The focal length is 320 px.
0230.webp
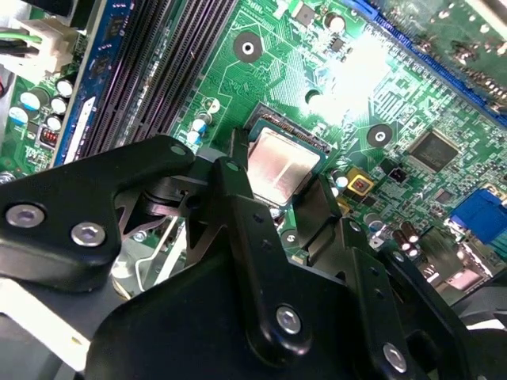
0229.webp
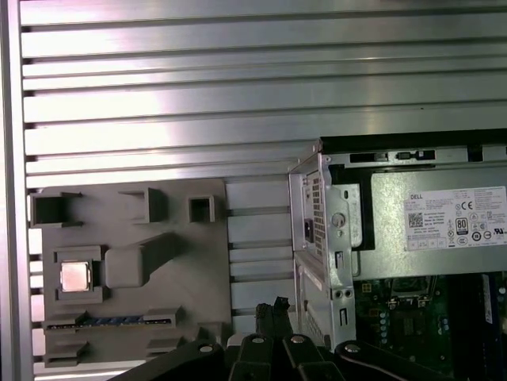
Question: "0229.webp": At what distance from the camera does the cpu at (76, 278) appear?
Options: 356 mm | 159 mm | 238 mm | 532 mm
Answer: 356 mm

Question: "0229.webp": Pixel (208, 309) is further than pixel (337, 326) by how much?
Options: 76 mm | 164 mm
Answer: 164 mm

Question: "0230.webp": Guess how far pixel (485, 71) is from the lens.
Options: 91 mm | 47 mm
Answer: 91 mm

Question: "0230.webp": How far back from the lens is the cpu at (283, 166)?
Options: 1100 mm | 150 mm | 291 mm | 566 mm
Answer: 150 mm

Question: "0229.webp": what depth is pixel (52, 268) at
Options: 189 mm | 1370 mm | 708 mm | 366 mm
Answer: 366 mm

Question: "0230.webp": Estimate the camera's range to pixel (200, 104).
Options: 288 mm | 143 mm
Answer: 143 mm

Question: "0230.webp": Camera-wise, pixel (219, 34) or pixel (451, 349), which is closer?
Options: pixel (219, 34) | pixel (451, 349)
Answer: pixel (451, 349)

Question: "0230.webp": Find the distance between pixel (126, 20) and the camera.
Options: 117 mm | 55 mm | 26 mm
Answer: 117 mm

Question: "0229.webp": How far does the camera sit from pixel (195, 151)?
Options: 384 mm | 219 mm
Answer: 384 mm

